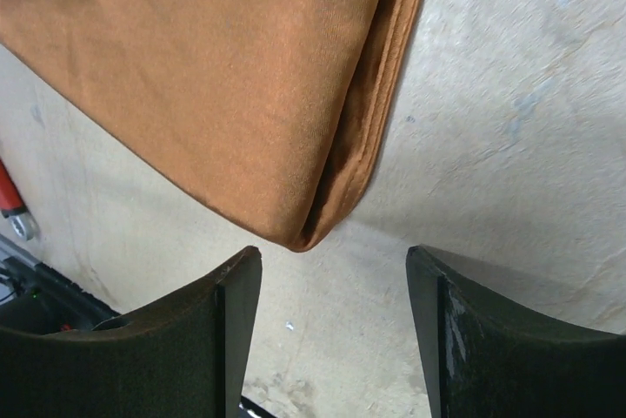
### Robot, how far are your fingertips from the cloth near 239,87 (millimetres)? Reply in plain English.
My estimate: 79 millimeters.

